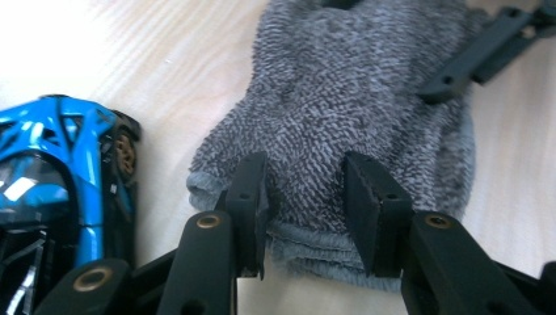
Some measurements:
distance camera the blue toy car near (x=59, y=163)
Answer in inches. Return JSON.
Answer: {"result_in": 4}
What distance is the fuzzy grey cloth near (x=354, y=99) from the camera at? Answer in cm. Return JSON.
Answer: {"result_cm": 11}
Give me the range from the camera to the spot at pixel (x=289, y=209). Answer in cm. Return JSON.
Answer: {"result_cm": 9}
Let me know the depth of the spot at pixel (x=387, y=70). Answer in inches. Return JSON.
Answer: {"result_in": 5}
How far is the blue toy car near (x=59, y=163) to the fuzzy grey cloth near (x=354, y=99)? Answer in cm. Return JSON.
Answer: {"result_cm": 11}
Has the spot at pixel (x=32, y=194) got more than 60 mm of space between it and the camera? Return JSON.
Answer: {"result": true}
